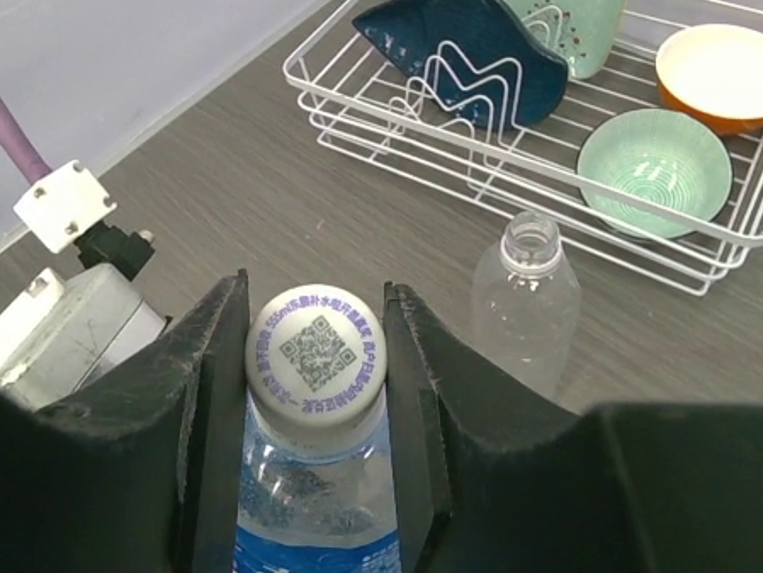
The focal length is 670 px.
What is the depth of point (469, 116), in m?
0.64
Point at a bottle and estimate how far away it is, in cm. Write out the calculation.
Position in the image: (527, 293)
Edges: (473, 287), (578, 314)
Size in the image = √((578 − 473)² + (314 − 287)²) = 108 px
Physical size ≈ 6.3 cm
Depth = focal length × physical size / size in the image = 670 × 6.3 / 108 = 39.1 cm
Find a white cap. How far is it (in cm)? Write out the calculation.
Position in the image: (316, 344)
Edges: (316, 284), (316, 453)
Size in the image = 453 − 284 = 169 px
Physical size ≈ 3.1 cm
Depth = focal length × physical size / size in the image = 670 × 3.1 / 169 = 12.3 cm
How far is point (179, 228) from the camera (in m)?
0.66
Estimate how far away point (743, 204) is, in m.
0.56
